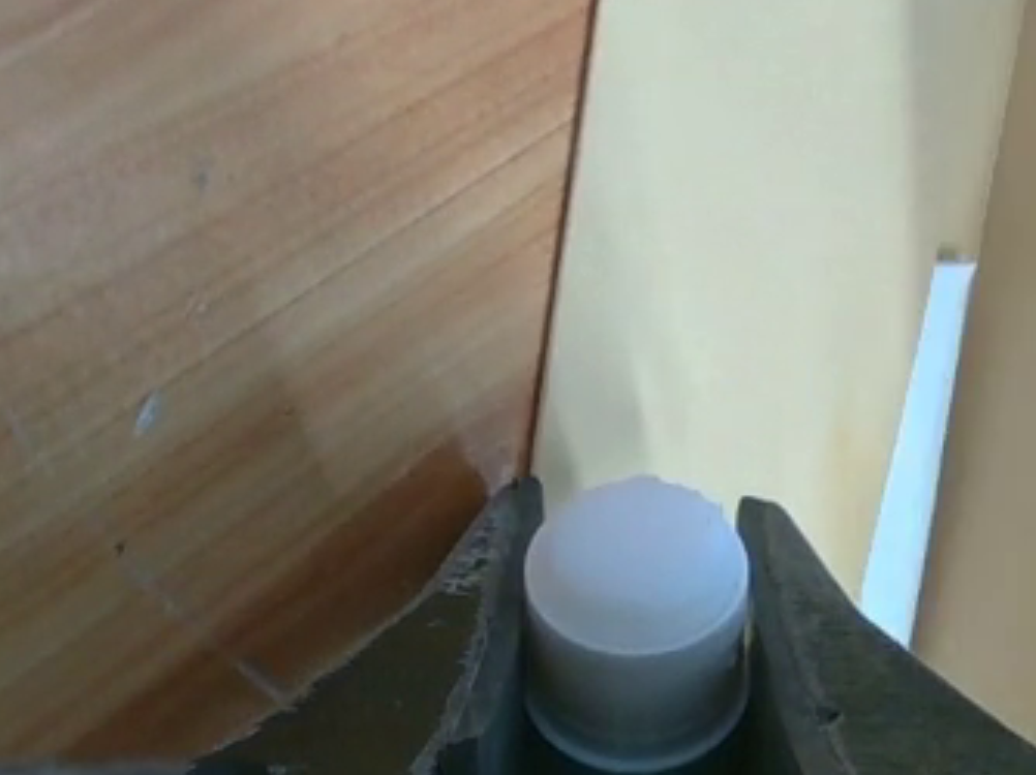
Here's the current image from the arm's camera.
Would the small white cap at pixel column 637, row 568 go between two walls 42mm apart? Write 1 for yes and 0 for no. 1
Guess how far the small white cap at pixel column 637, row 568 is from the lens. I'd say 107mm.
